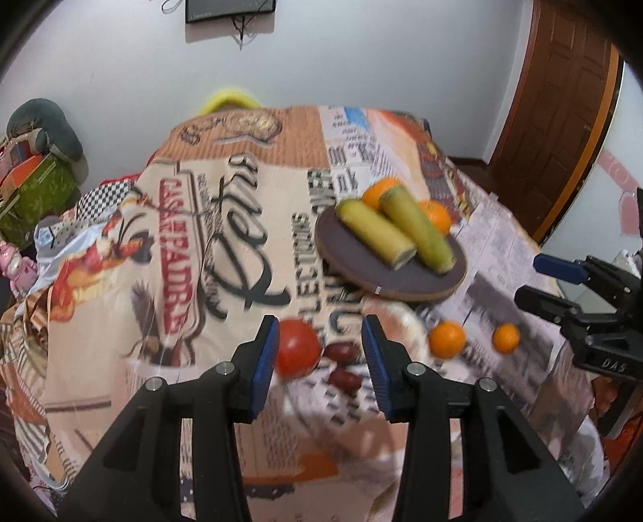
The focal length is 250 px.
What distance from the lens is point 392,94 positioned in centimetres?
118.6

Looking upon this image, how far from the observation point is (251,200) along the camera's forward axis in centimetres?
32.3

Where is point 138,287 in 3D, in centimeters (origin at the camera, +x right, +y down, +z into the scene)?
(-19.1, 3.0, 20.3)

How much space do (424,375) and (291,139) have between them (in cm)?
48.3

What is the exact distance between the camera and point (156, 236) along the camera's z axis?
0.246 m

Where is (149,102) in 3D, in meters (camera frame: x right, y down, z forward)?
(-0.835, -0.753, 0.794)

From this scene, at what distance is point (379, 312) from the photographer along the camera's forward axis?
0.228 m

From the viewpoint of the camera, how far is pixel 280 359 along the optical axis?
0.173m

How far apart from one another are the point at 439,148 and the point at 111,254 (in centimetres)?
67.0

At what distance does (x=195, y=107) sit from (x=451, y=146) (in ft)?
5.894

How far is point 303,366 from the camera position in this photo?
0.176m

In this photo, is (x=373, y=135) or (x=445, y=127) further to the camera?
(x=445, y=127)

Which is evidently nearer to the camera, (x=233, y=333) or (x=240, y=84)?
(x=233, y=333)

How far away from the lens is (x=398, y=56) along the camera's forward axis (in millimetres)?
988

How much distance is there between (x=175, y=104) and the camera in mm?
867

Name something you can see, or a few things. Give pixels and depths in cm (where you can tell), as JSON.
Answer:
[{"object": "wooden door", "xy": [563, 121]}, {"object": "red tomato", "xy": [299, 347], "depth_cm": 17.6}, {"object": "dark plate", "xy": [354, 257], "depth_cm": 27.2}]

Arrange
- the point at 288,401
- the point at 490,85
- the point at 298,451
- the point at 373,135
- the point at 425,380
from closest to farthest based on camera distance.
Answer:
the point at 425,380 < the point at 298,451 < the point at 288,401 < the point at 373,135 < the point at 490,85

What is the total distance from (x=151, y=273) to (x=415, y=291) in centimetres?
27.7
